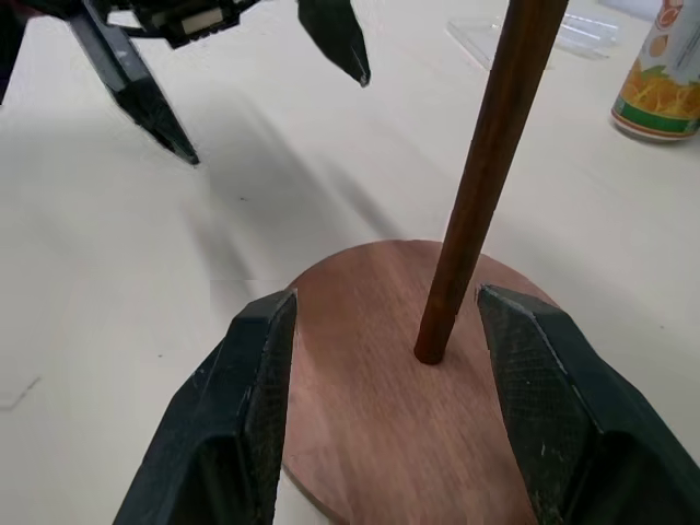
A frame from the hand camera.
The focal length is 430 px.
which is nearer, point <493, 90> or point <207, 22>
point <493, 90>
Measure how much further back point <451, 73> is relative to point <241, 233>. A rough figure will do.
about 17 cm
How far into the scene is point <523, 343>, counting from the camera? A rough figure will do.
about 8 cm
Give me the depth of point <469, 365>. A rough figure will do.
about 17 cm
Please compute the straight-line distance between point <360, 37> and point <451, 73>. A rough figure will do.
about 27 cm
